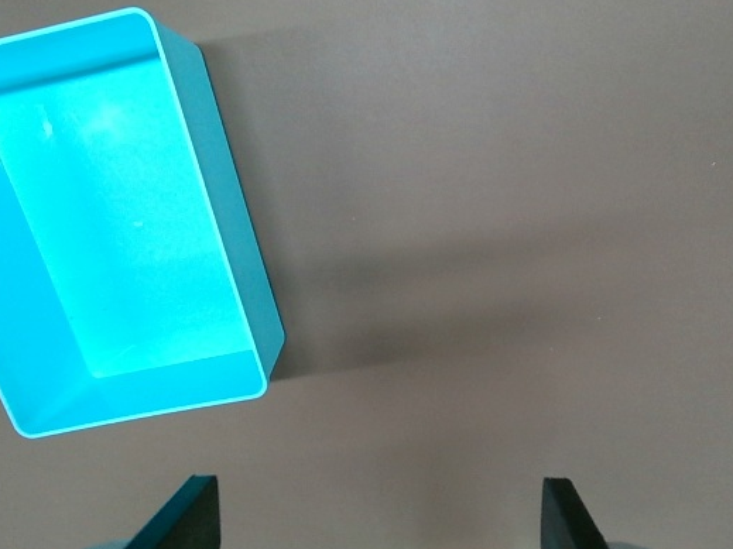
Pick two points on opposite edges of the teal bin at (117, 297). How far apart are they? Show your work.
True span ≈ 32.5 cm
Edges: (52, 27), (144, 415)
Apparent span = sqrt((144 - 52)^2 + (415 - 27)^2) = 399 px
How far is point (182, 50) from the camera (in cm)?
44.5
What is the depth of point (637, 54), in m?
0.49
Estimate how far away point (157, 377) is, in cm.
55.8
